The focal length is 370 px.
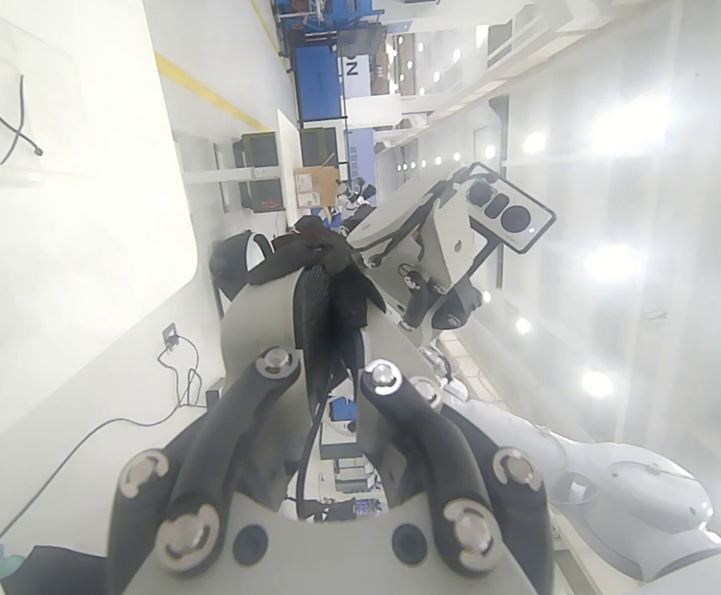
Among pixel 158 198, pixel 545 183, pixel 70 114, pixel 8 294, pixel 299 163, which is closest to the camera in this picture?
pixel 8 294

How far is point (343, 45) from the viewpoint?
5234mm

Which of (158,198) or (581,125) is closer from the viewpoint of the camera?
(158,198)

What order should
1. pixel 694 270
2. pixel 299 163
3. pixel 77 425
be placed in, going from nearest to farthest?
pixel 77 425, pixel 299 163, pixel 694 270

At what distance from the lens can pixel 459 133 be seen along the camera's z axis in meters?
6.17

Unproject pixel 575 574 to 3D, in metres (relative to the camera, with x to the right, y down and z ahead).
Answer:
(2.120, 2.749, 3.970)

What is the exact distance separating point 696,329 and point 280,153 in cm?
396.4

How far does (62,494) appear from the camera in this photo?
3.572 feet

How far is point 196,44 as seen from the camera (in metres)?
2.30

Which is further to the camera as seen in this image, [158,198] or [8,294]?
[158,198]

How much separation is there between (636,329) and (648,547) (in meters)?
4.40

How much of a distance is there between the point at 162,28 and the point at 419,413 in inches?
101.89

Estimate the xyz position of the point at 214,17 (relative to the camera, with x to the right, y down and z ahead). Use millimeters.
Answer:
(-1124, -2137, 2658)

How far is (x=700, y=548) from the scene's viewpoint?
1.338 feet

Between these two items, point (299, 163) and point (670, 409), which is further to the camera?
point (670, 409)

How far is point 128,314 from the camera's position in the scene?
1.289 feet

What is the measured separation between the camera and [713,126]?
3265 mm

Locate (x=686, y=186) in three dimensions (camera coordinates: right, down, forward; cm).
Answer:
(292.5, -102.0, 348.4)

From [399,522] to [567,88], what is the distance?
564.5 cm

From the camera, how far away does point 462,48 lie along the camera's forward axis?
558.8cm

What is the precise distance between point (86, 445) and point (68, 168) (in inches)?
49.42

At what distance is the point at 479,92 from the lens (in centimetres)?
559.0

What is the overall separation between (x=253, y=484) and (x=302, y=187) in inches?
85.83
